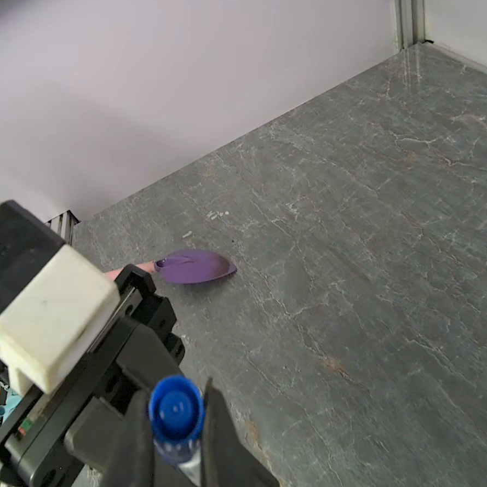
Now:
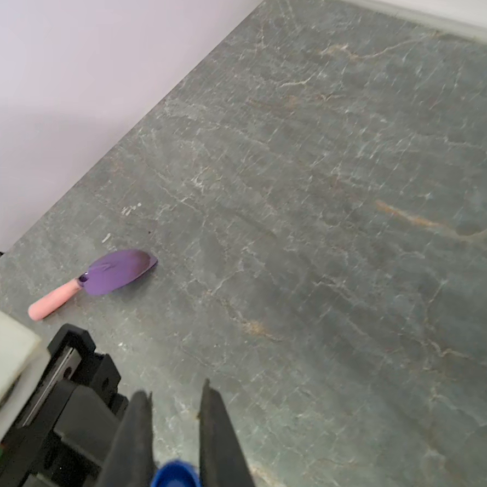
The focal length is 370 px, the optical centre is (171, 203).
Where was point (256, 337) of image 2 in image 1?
[331, 372]
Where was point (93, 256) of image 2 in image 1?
[170, 247]
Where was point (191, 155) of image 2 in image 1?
[290, 181]
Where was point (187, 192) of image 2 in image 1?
[279, 214]
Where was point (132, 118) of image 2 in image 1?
[234, 132]
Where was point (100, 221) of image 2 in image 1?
[183, 217]
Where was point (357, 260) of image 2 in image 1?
[461, 331]
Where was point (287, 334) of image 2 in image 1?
[367, 380]
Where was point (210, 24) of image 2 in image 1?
[335, 65]
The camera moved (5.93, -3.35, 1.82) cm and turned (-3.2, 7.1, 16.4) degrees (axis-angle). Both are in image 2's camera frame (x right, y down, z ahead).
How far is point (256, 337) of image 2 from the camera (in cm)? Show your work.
Match in image 1: (331, 372)
Lens distortion: small, but non-square pixels can throw off triangulation
Depth by eye ≈ 36.7 cm
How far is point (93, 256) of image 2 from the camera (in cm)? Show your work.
Match in image 1: (170, 247)
Lens distortion: small
Without the rotation = (170, 247) rotated by (3.2, -7.1, -16.4) degrees = (134, 232)
Parallax in x = 134 - 93 = 41 px
Pixels from centre = 134 - 171 = -37 px
Depth = (focal length * move right - pixels from centre * move ahead) / parallax = (370 * 5.93 - (-37) * 1.82) / 41 = (2194.1 - (-67.34)) / 41 = 2261.44 / 41 = 55.2 cm
